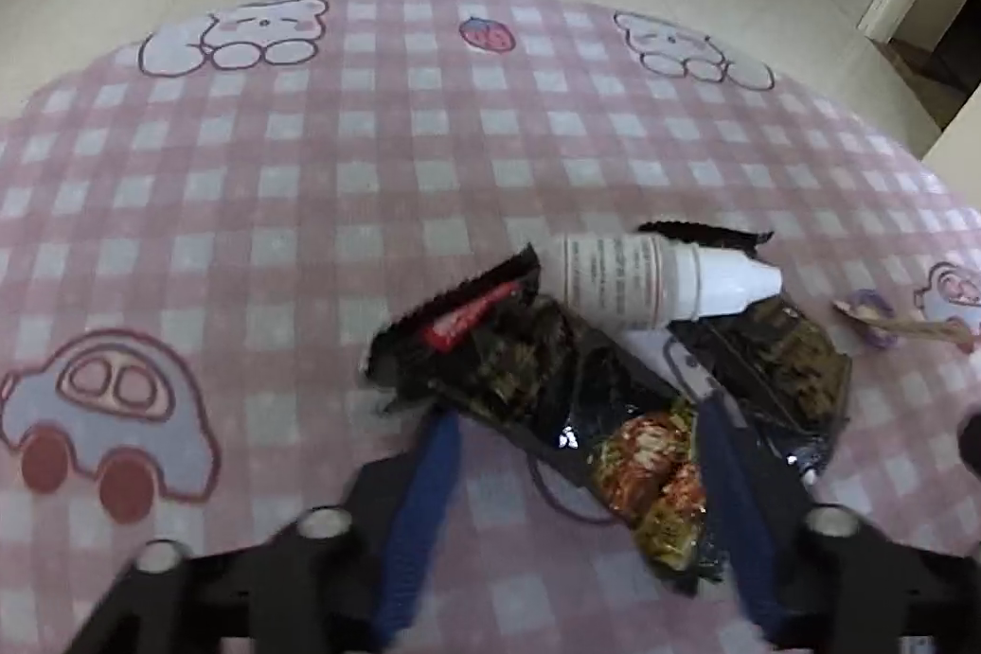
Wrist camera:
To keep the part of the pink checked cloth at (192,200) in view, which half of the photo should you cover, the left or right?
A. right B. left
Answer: A. right
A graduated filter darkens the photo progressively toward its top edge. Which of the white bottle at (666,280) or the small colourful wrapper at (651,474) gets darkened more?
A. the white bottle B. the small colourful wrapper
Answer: A. the white bottle
